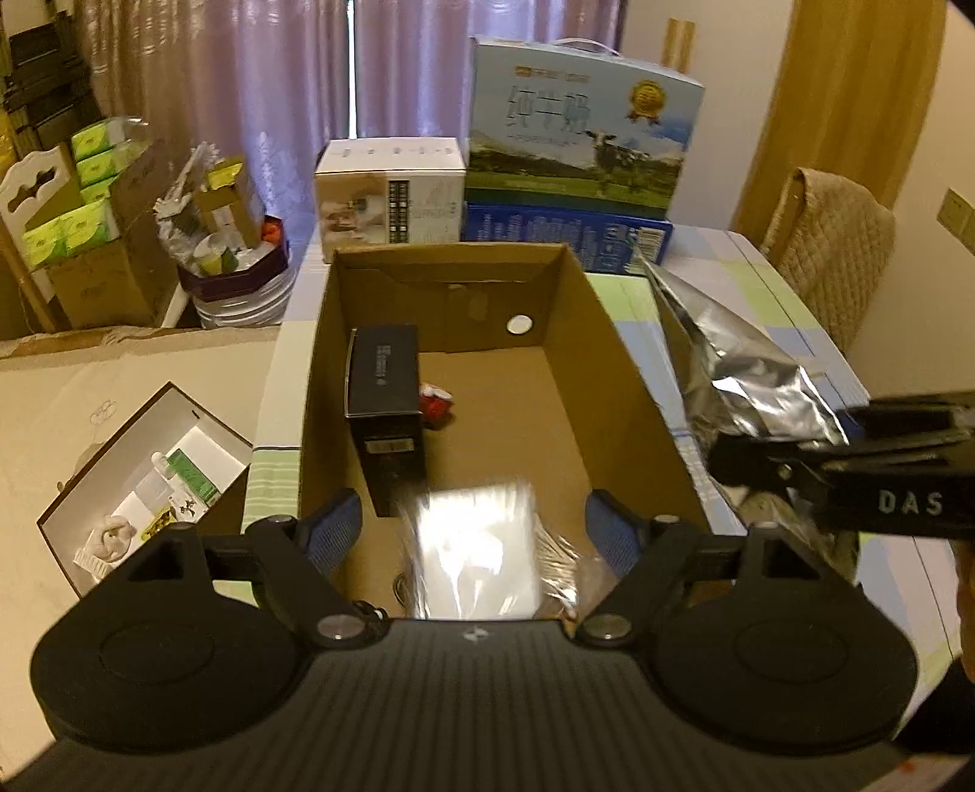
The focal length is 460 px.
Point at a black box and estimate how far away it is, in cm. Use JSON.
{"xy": [384, 390], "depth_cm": 26.4}
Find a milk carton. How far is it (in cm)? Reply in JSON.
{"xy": [579, 152], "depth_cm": 47.6}
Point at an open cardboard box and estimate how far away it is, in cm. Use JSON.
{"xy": [615, 366], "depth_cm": 32.4}
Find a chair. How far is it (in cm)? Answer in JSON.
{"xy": [828, 244], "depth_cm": 71.2}
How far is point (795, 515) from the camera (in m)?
0.124
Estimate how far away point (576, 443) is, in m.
0.407
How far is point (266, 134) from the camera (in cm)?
127.4
